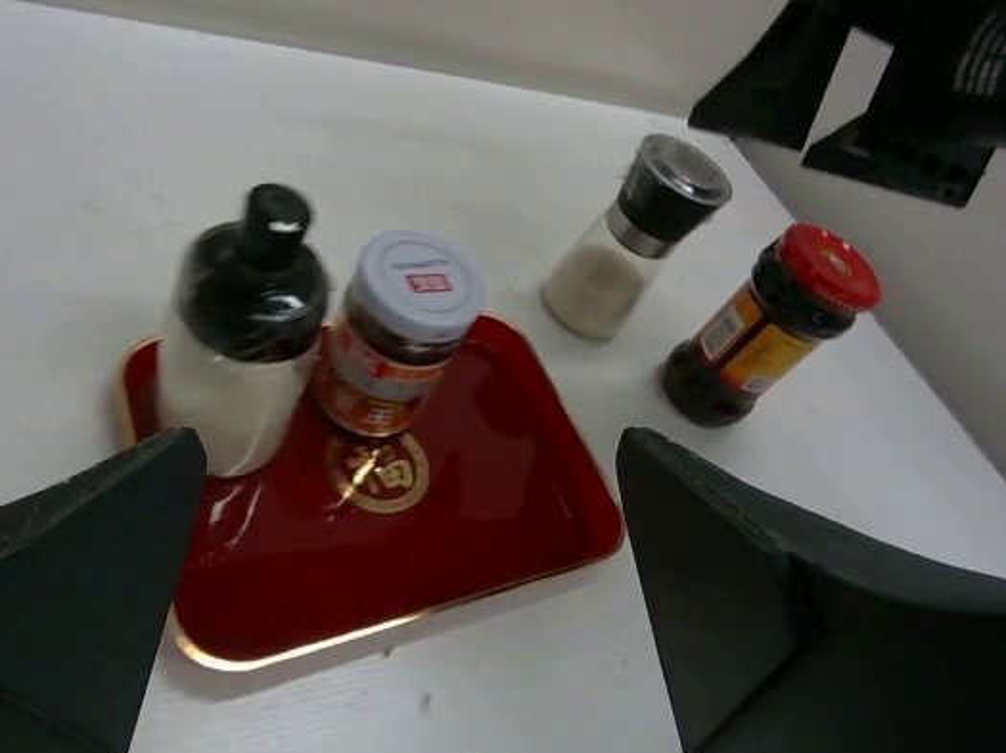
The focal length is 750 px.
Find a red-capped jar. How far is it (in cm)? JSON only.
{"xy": [813, 284], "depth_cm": 41.2}
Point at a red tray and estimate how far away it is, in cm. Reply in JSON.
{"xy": [353, 535], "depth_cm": 35.7}
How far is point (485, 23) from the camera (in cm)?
68.7
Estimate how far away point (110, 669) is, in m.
0.111
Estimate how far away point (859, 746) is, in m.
0.066
